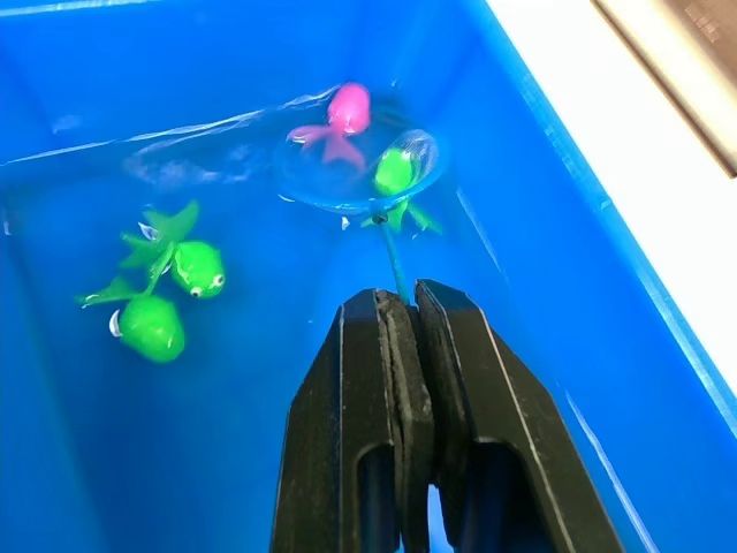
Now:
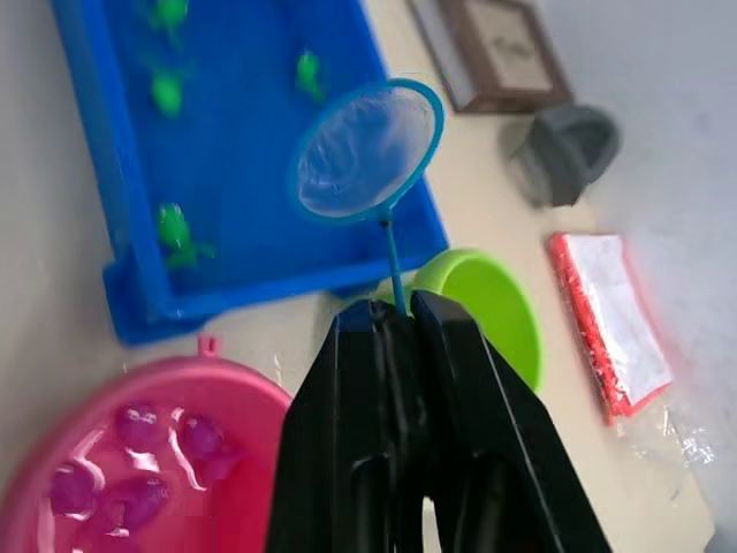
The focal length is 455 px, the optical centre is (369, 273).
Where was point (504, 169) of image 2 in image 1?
out of view
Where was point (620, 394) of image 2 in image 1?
out of view
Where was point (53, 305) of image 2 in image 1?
out of view
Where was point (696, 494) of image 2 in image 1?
out of view
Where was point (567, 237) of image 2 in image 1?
out of view
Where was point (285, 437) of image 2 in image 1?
on the gripper
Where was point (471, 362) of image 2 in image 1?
on the gripper
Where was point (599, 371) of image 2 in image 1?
out of view
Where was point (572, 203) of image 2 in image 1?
out of view
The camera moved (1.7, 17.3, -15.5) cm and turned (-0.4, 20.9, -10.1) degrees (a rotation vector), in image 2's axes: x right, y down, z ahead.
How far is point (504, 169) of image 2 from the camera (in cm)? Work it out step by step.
In image 1: out of view, so can't triangulate
Depth by eye ≈ 56.2 cm
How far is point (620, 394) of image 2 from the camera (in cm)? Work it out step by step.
In image 1: out of view, so can't triangulate
Depth by eye ≈ 51.6 cm
